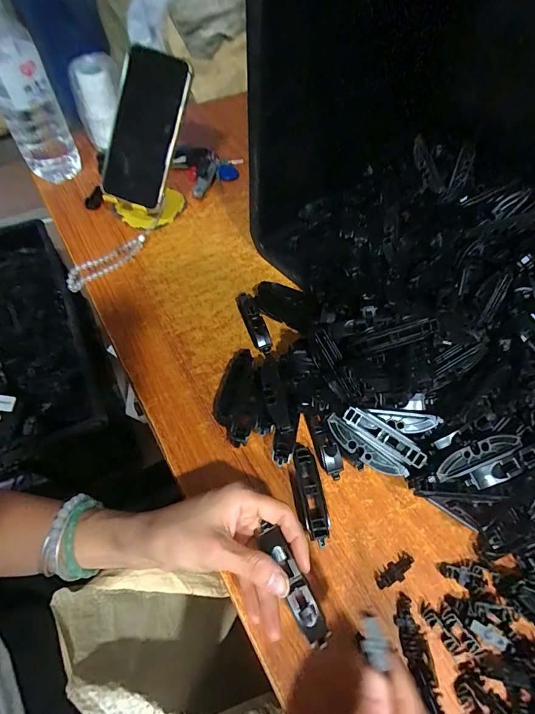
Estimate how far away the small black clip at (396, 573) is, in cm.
30.1
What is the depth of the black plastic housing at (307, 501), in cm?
32.3
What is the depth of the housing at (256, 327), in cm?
42.1
